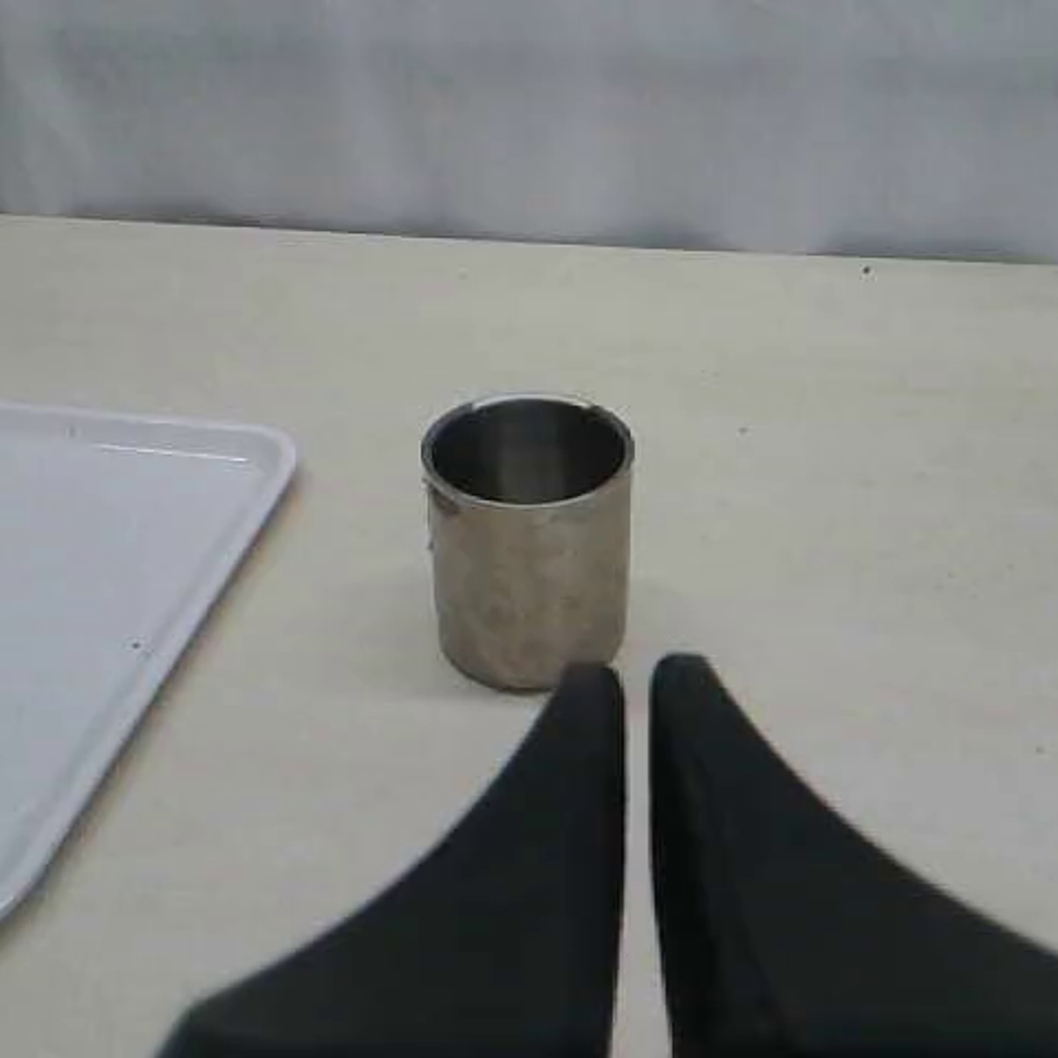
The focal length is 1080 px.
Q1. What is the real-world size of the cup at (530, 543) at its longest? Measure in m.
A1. ~0.103 metres

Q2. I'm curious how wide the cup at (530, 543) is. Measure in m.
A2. ~0.068 metres

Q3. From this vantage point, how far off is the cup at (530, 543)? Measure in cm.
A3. ~33.8 centimetres

